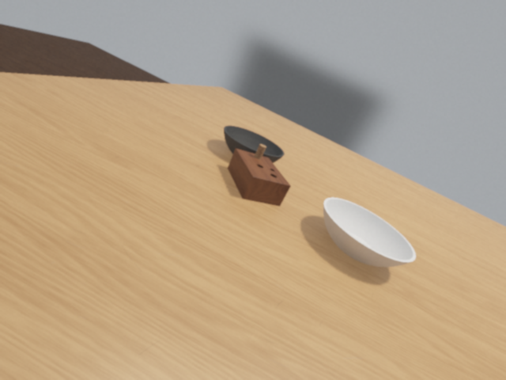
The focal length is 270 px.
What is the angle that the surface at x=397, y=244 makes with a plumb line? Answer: 30 deg.
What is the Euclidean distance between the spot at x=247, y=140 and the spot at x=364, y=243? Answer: 0.267m.
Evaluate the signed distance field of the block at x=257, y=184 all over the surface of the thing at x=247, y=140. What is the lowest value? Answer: 0.007m.
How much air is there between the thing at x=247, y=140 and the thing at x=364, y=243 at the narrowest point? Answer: 0.111m.
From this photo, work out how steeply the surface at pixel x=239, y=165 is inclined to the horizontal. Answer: 90 deg.
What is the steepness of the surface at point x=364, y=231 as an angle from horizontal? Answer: 44 deg.
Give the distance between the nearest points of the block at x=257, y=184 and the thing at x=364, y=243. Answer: 0.046m.
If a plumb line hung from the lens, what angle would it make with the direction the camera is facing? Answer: 66 deg.
